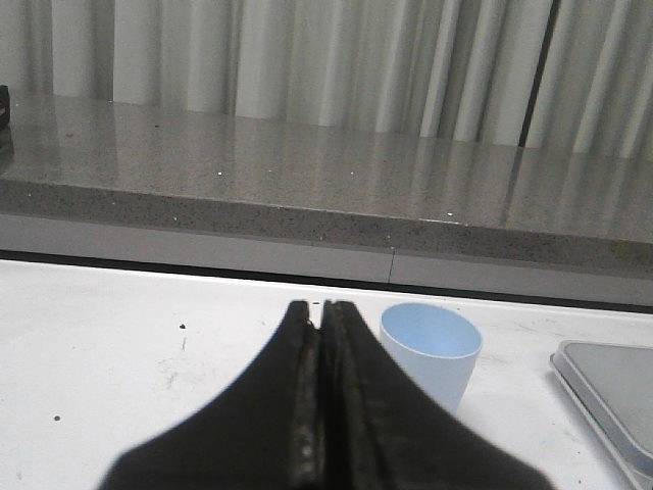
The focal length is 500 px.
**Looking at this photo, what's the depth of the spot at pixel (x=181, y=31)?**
Around 43.7 in.

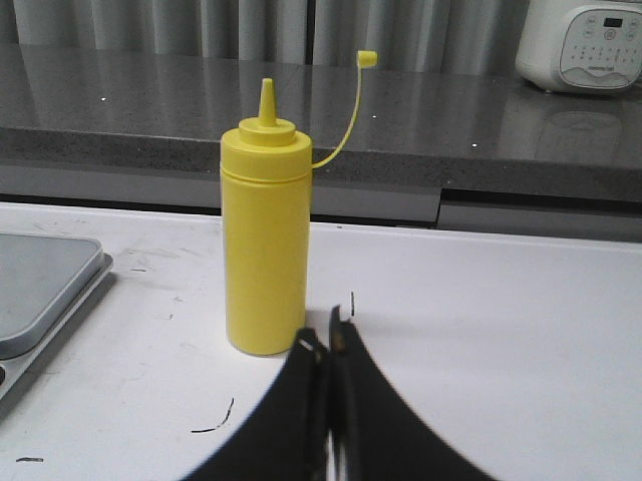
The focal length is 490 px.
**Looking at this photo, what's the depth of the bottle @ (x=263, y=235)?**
Around 13.0 in.

